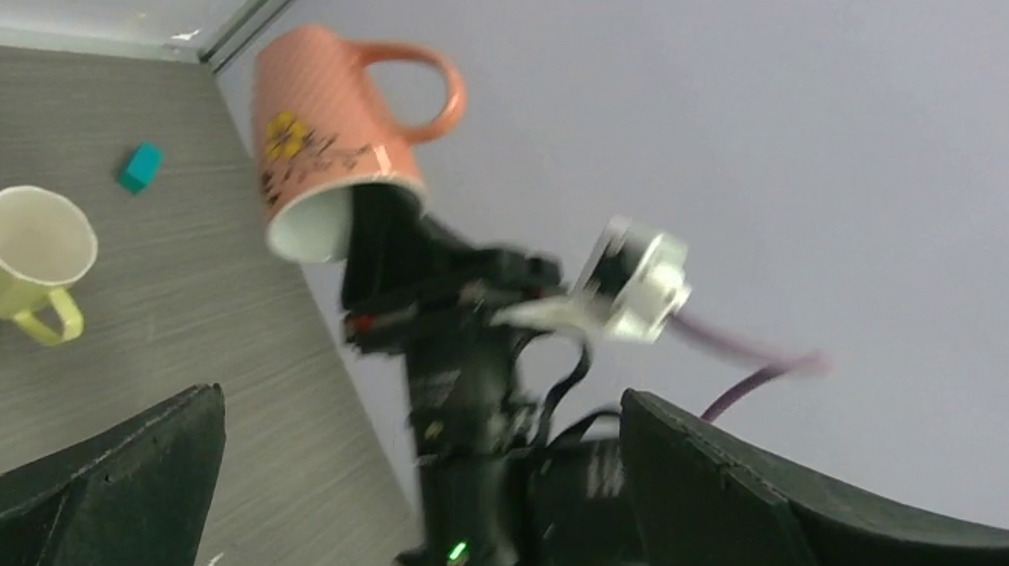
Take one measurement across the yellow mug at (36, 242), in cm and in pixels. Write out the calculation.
Physical size ≈ 11.0 cm
Opposite edges: (4, 320), (57, 194)
Size in the image = √((57 − 4)² + (320 − 194)²) = 137 px
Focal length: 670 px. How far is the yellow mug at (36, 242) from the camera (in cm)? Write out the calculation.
Distance from the camera = focal length × physical size / size in the image = 670 × 11.0 / 137 = 53.8 cm
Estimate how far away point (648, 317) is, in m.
0.266
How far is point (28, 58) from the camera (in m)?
0.682
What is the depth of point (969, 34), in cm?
52.4
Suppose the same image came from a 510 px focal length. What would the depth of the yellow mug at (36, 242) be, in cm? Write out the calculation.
Distance from the camera = focal length × physical size / size in the image = 510 × 11.0 / 137 = 40.9 cm
